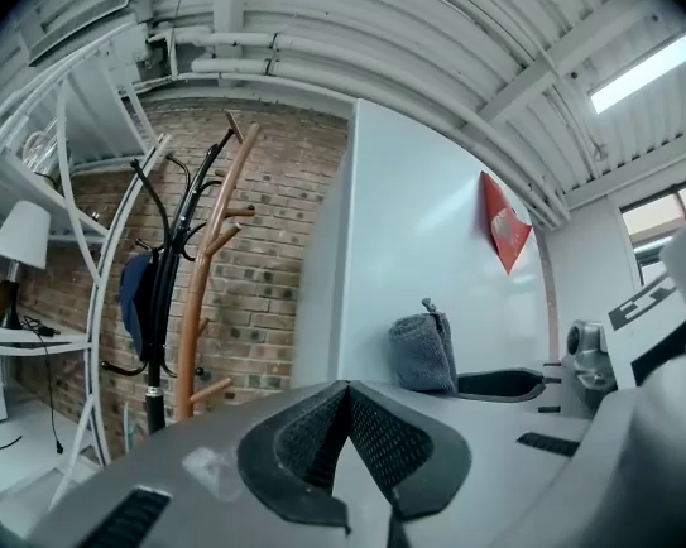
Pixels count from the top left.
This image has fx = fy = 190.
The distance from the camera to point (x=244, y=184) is 79.2 cm.
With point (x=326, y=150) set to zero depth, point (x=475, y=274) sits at -77.8 cm.
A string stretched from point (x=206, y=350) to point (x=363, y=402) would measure 74.9 cm.
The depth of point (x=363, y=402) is 8.5 cm.
